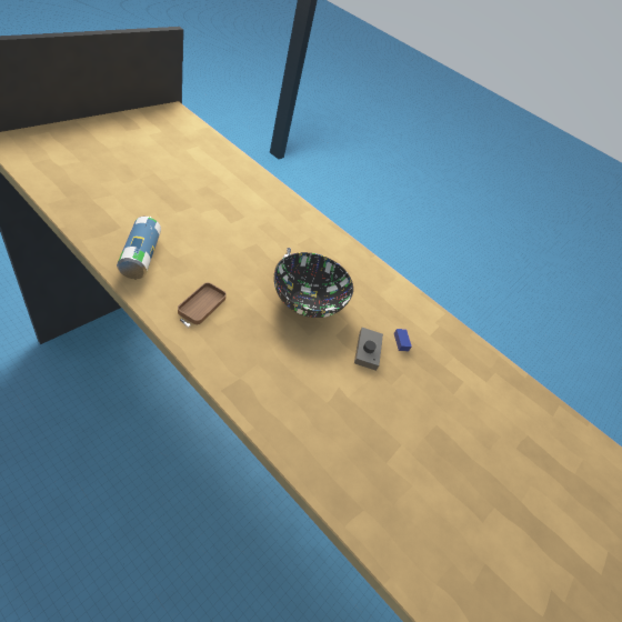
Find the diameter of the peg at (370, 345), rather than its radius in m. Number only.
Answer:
0.022
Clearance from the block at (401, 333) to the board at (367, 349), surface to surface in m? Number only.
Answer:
0.033
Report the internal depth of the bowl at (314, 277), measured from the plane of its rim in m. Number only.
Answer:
0.063
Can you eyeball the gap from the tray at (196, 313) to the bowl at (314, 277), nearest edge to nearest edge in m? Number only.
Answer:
0.095
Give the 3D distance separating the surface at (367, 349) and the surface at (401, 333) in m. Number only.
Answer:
0.101
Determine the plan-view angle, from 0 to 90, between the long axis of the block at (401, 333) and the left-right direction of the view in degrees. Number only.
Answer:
84
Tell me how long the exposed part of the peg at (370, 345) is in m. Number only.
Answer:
0.011
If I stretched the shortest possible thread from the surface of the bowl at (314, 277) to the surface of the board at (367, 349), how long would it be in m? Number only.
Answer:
0.056
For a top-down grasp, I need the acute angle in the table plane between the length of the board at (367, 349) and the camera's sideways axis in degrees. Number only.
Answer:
78
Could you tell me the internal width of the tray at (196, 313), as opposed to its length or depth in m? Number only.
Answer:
0.047
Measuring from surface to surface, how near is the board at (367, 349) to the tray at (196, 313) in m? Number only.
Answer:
0.271
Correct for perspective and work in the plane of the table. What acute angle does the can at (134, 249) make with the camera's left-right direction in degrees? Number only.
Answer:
90
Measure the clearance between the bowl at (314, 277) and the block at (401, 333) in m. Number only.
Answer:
0.117
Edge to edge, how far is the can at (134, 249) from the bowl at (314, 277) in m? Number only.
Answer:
0.237
